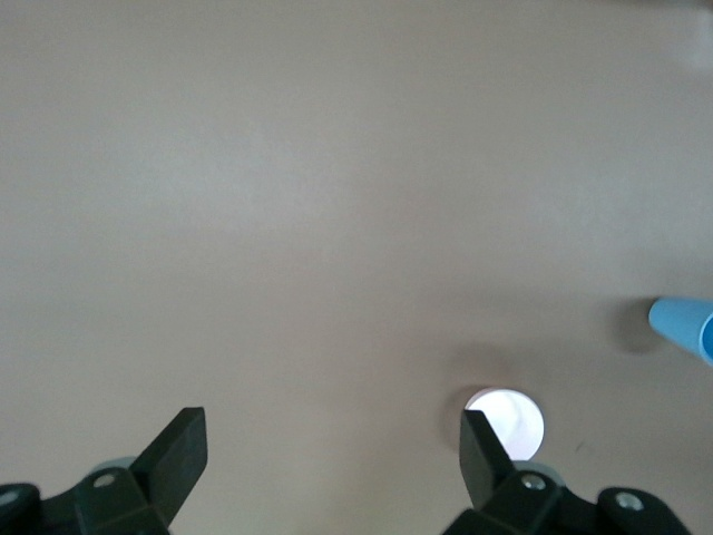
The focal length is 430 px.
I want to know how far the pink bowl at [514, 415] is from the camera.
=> Maybe 66.0 centimeters.
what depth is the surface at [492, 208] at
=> Roughly 63.6 centimeters from the viewpoint.
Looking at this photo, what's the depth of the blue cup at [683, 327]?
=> Somewhere near 55.6 centimeters.
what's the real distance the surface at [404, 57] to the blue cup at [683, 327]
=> 52.4 centimeters or so.
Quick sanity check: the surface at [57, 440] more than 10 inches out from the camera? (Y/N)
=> Y.
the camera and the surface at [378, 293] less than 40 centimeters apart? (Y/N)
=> N.
